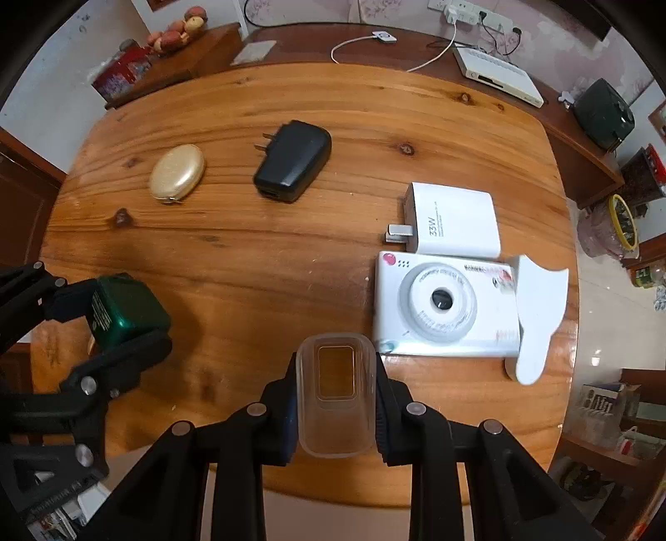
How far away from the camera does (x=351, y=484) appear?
0.430 ft

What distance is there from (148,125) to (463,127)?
31.7 centimetres

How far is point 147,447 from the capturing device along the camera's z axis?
133 mm

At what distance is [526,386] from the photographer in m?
0.136

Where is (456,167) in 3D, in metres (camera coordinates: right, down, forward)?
(0.088, -0.094, 0.158)

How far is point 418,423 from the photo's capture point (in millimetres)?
71

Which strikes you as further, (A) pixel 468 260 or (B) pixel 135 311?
(A) pixel 468 260

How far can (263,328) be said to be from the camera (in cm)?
14.6

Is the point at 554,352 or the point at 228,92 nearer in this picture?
the point at 554,352

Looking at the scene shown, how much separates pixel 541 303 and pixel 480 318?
2.20 inches

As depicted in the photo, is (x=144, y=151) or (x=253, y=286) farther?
(x=144, y=151)

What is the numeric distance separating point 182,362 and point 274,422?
10.6 centimetres

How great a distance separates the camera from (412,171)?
15.8 centimetres

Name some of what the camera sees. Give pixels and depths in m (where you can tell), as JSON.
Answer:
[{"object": "gold compact", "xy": [177, 173], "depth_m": 0.148}, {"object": "clear plastic box", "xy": [335, 400]}, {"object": "black charger", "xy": [294, 160], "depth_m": 0.137}]

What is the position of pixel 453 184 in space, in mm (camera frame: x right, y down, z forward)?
(83, -78, 156)

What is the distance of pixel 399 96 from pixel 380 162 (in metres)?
0.085

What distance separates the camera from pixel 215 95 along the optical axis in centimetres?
17.7

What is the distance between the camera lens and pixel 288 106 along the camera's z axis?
16.9 centimetres
